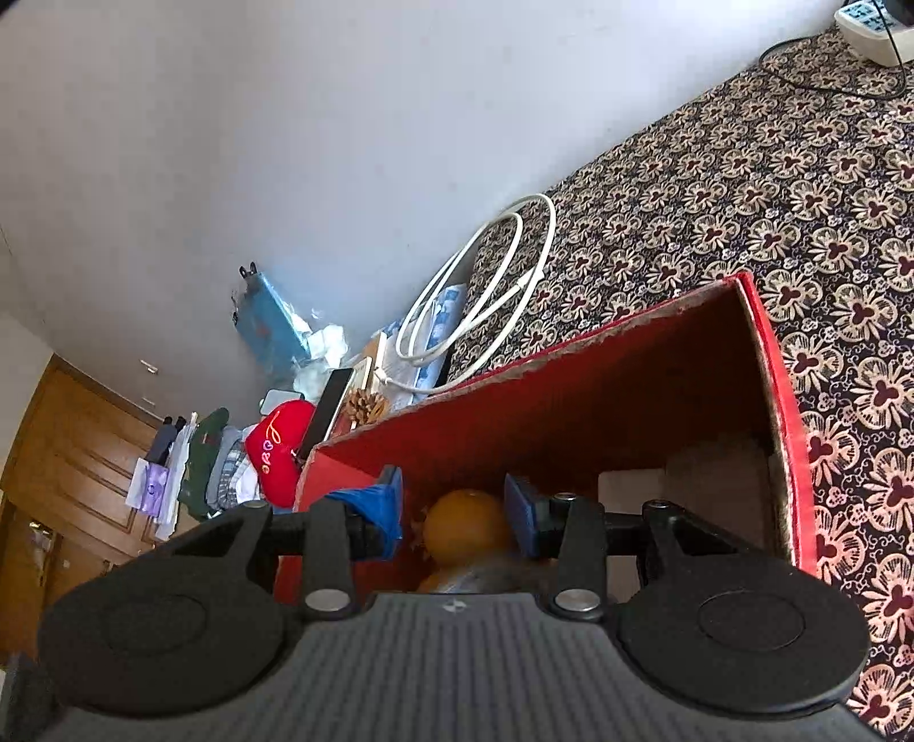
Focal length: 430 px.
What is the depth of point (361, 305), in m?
0.79
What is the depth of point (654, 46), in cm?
31.7
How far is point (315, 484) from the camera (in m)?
0.29
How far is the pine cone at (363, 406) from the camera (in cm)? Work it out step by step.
True size ≈ 5.2 cm
Opposite edges: (351, 420), (377, 393)
Size in the image = √((377 - 351)² + (420 - 393)²) = 37 px
Distance from the camera = focal length × true size / size in the image = 430 × 5.2 / 37 = 60.4 cm
